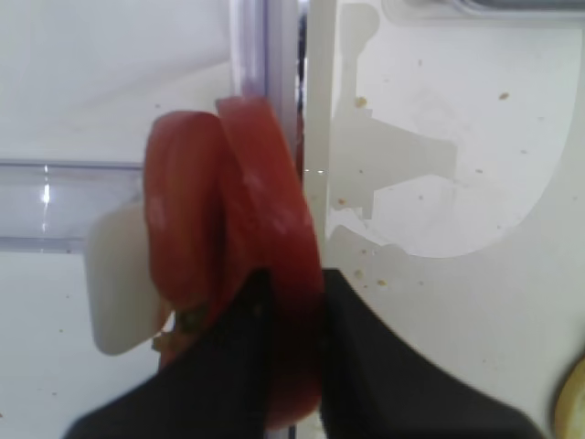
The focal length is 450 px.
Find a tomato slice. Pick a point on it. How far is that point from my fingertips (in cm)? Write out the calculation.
Where the fingertips would meet: pixel (297, 301), depth ≈ 12.1 cm
Tomato slice: pixel (228, 215), depth ≈ 10.4 cm
Forward = object depth − fingertip depth = 10.4 − 12.1 = -1.7 cm
Right of the fingertips ≈ -1.6 cm
Down from the fingertips ≈ -2.4 cm
Distance = √(forward² + right² + down²) = √((-1.7)² + (-1.6)² + (-2.4)²) = 3.3 cm
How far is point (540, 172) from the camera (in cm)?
15.2
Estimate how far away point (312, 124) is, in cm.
15.0
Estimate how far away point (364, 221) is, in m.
0.161
